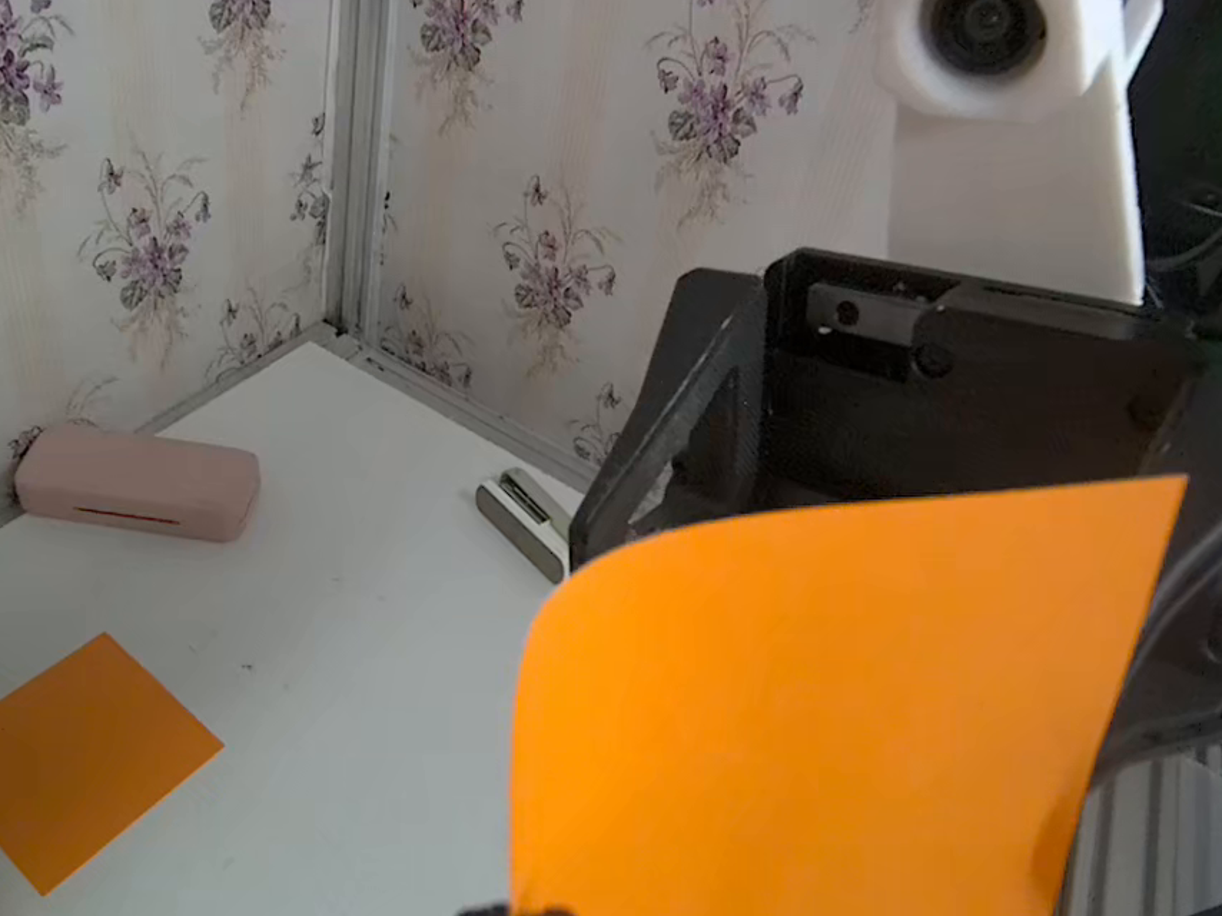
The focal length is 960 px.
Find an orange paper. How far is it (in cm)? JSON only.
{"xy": [90, 746], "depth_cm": 57.2}
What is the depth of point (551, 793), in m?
0.096
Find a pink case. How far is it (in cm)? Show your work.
Location: (148, 483)
Edges: (19, 463), (254, 500)
Size in pixels = sqrt((254 - 19)^2 + (500 - 463)^2) = 238 px
Actual size: about 17.0 cm
Distance from the camera = focal length * actual size / size in pixels = 960 * 17.0 / 238 = 68.6 cm
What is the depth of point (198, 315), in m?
0.832
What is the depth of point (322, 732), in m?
0.606
